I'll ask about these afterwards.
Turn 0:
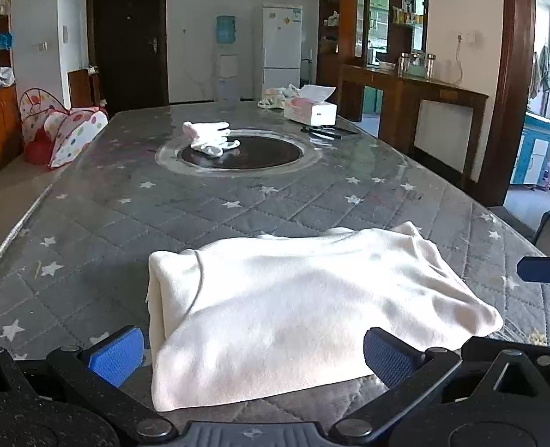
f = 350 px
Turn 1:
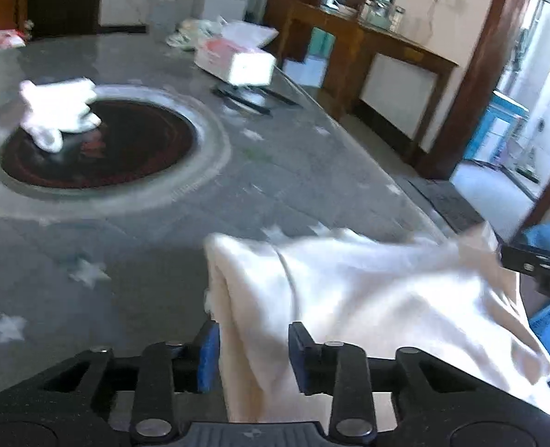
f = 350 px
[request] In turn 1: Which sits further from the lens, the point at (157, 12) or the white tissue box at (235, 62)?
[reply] the point at (157, 12)
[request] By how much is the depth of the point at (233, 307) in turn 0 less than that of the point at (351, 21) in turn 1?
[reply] 1230 millimetres
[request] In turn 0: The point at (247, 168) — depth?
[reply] 559 millimetres
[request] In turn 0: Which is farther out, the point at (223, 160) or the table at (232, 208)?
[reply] the point at (223, 160)
